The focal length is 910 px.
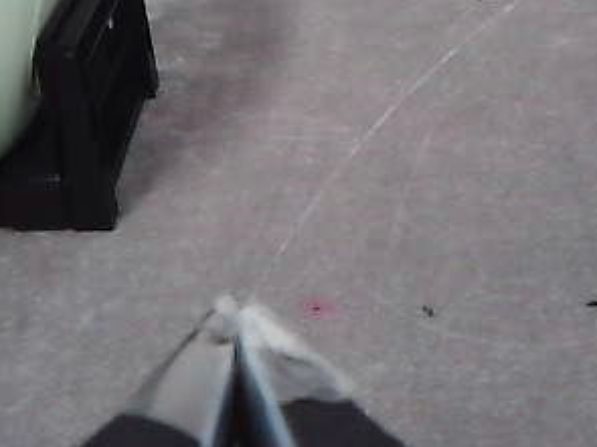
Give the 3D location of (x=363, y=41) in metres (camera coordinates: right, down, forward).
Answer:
(0.034, -0.095, 0.470)

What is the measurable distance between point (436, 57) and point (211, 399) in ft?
1.219

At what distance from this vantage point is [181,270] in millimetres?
335

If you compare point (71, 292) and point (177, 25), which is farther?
point (177, 25)

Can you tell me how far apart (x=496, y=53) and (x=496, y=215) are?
131 mm

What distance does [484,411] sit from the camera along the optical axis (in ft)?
0.904

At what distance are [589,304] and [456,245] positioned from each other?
50mm

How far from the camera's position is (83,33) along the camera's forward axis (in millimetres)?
326

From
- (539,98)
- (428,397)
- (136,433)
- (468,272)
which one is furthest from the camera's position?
(539,98)

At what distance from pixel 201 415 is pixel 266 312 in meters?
0.219

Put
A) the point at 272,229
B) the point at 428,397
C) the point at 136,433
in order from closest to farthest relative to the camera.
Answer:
the point at 136,433 < the point at 428,397 < the point at 272,229

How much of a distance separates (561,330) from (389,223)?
77 millimetres

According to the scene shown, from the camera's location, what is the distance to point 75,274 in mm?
336

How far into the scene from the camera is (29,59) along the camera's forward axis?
0.308m

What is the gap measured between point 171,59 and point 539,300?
0.242 metres

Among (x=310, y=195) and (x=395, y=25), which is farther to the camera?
(x=395, y=25)

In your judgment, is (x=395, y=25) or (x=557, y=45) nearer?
(x=557, y=45)

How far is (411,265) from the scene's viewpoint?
12.94 inches

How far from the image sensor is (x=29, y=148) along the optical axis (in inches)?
13.75

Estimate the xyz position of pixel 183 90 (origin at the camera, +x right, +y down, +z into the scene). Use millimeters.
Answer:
(-57, -66, 442)

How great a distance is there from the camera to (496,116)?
402mm

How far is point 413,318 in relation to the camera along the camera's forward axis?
1.008 feet

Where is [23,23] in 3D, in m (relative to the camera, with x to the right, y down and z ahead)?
(-0.090, -0.065, 0.289)
